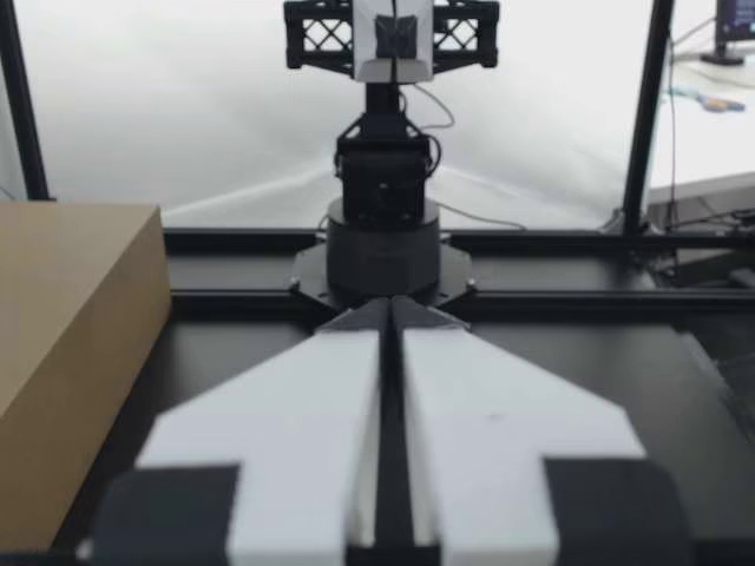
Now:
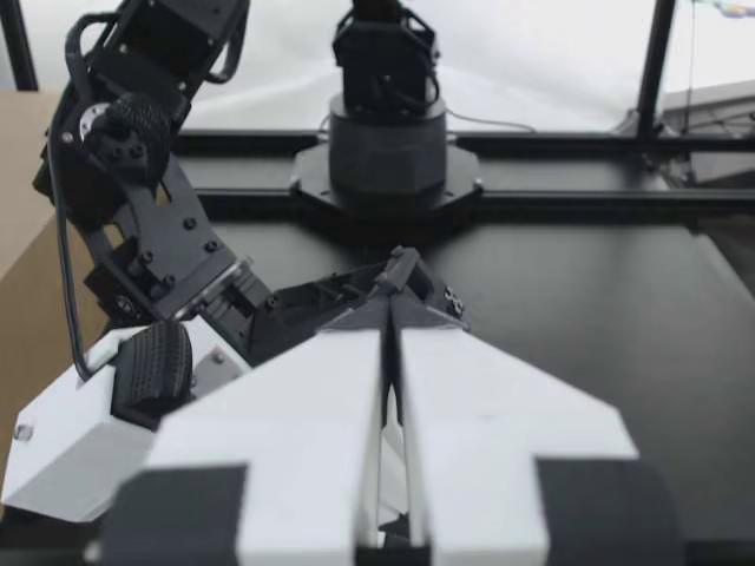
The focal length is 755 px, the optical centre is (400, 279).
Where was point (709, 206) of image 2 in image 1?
[694, 305]
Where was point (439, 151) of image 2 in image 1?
[433, 253]
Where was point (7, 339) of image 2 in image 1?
[17, 456]
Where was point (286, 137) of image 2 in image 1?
[284, 235]
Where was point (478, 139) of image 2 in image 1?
[470, 237]
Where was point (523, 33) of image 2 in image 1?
[512, 134]
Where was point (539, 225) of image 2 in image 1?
[531, 325]
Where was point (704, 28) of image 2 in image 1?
[686, 124]
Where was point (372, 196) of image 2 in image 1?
[368, 298]
